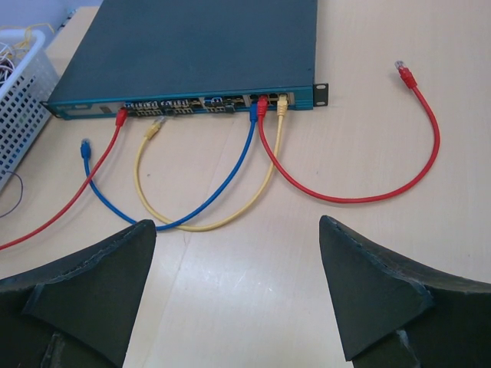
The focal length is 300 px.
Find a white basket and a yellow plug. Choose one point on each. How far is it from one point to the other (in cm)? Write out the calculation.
White basket: at (29, 86), depth ≈ 47.7 cm
Yellow plug: at (281, 109), depth ≈ 41.4 cm
Gap in the image plane ≈ 39.8 cm
Depth gap = 47.7 - 41.4 = 6.3 cm
Total distance = sqrt(gap in the image plane^2 + depth gap^2) = sqrt(39.8^2 + 6.3^2) = 40.3 cm
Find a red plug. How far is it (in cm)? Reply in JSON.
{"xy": [406, 76], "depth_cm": 40.8}
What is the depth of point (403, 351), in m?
0.07
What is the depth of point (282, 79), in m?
0.42
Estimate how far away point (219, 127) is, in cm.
45.5
